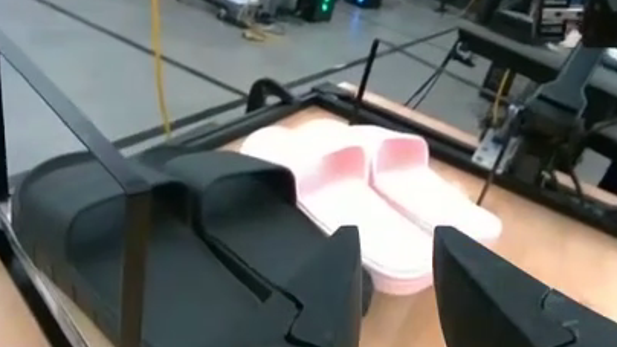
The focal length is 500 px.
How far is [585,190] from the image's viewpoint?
82.2 cm

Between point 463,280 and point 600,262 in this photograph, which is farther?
point 600,262

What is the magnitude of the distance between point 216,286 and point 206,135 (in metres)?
0.352

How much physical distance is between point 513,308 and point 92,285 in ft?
0.944

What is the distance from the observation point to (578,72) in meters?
0.688

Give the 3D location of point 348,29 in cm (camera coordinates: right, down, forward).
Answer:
(44.8, -156.6, 532.0)

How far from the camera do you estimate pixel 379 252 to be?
39.0 cm

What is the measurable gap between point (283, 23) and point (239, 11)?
54.1 centimetres

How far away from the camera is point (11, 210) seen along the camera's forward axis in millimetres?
373

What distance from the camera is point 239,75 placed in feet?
11.074

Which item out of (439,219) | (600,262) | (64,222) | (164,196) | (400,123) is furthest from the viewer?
(400,123)

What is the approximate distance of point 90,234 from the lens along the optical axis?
315 millimetres

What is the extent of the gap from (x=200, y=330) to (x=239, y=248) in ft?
0.276

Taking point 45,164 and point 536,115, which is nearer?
point 45,164

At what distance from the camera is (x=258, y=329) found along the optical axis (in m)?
0.064

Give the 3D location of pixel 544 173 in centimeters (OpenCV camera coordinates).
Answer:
(36.7, 0.0, 73.9)

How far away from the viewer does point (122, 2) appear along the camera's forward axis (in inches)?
161.44

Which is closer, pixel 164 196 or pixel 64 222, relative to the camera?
pixel 64 222

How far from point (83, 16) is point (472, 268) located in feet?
13.117

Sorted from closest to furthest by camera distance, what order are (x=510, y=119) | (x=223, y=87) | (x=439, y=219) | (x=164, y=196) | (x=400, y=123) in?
(x=164, y=196) → (x=439, y=219) → (x=510, y=119) → (x=400, y=123) → (x=223, y=87)

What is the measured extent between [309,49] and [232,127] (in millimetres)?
3829

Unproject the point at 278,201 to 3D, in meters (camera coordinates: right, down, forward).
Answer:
(-0.024, 0.023, 0.423)

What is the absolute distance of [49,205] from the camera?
32.2 cm
